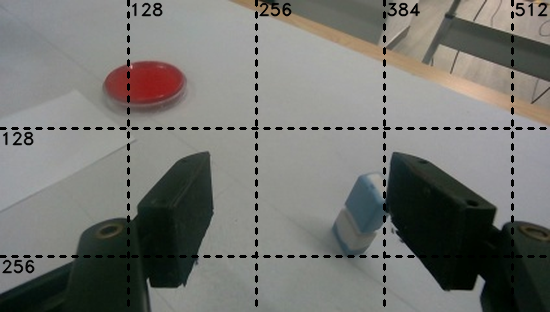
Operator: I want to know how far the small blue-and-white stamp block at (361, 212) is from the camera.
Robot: 0.163 m.
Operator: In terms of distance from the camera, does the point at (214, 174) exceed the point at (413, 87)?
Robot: Nope.
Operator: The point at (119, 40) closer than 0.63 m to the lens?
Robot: Yep.
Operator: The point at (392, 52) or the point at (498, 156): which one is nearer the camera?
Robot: The point at (498, 156).
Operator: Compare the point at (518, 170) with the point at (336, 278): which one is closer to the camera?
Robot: The point at (336, 278).
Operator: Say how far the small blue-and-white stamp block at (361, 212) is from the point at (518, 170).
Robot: 0.211 m.
